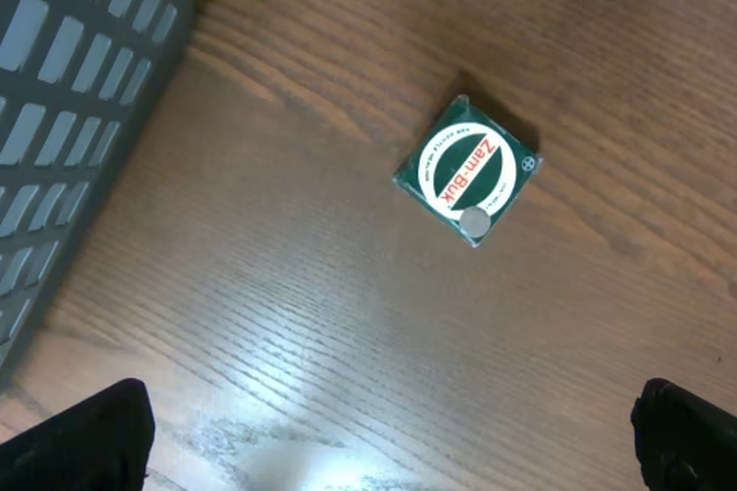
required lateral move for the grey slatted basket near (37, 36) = Left.
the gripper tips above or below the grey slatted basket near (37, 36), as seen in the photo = Below.
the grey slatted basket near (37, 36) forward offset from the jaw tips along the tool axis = 0.115 m.
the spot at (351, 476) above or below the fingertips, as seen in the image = Below.
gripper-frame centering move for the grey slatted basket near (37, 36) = 0.122 m to the left and 0.057 m up.
